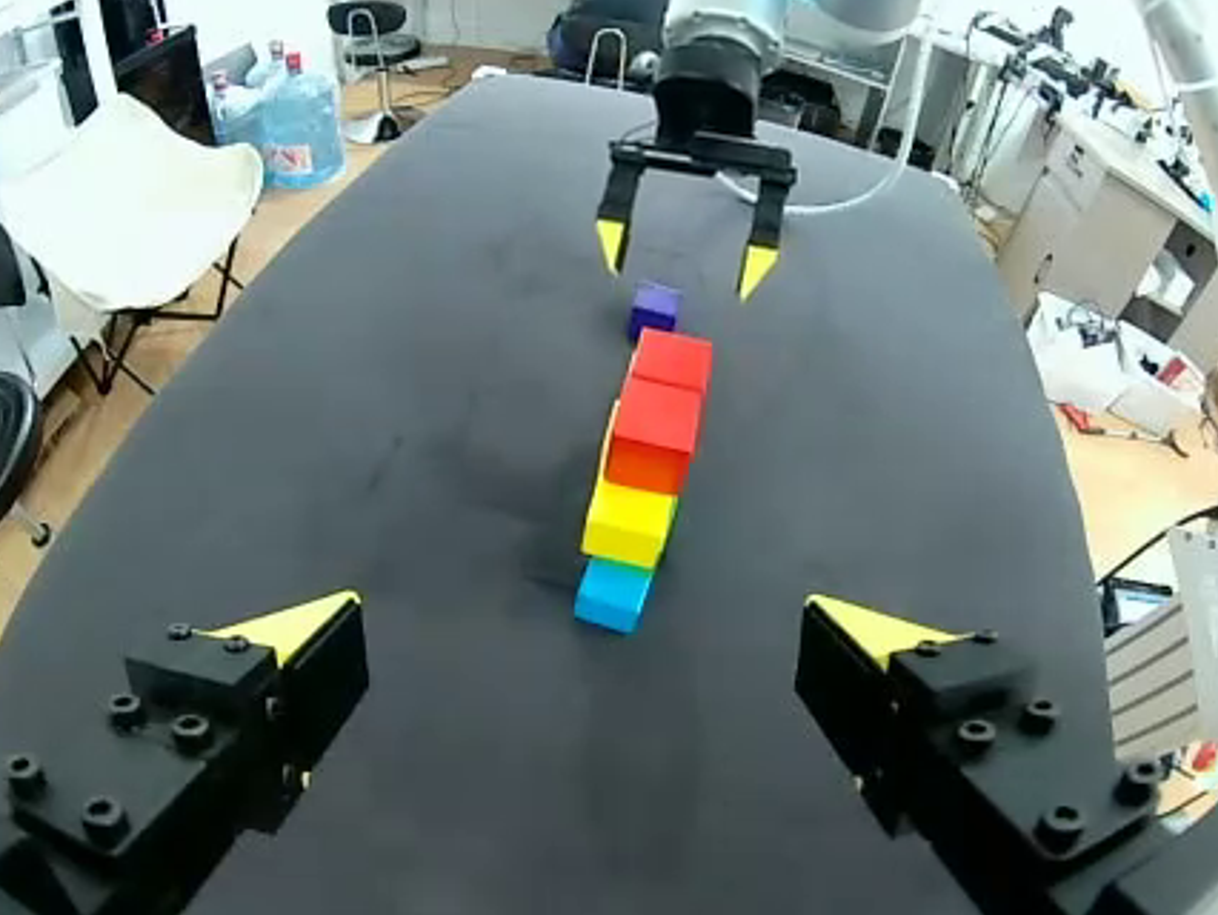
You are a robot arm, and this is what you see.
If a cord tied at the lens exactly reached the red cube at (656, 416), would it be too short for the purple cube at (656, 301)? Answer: yes
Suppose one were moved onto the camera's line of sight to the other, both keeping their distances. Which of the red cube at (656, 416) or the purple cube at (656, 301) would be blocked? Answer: the purple cube
